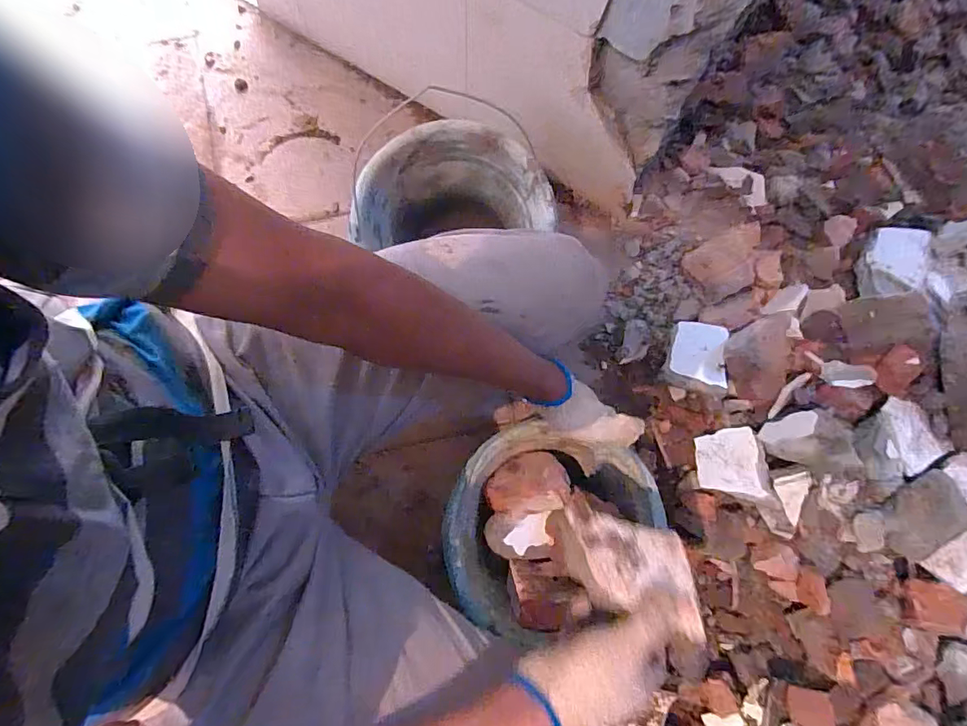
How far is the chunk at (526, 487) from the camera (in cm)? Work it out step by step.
Edges: (484, 485), (570, 485)
True size ≈ 11.3 cm
Apparent size = 570 − 484 = 86 px
Focal length ≈ 490 px
Depth = focal length × true size ÷ apparent size = 490 × 11.3 ÷ 86 = 64.4 cm
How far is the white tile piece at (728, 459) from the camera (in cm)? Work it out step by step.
Edges: (695, 465), (767, 465)
True size ≈ 9.7 cm
Apparent size = 767 − 695 = 72 px
Depth = focal length × true size ÷ apparent size = 490 × 9.7 ÷ 72 = 66.0 cm
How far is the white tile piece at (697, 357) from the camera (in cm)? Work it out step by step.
Edges: (704, 323), (704, 390)
True size ≈ 9.5 cm
Apparent size = 390 − 323 = 67 px
Depth = focal length × true size ÷ apparent size = 490 × 9.5 ÷ 67 = 69.5 cm
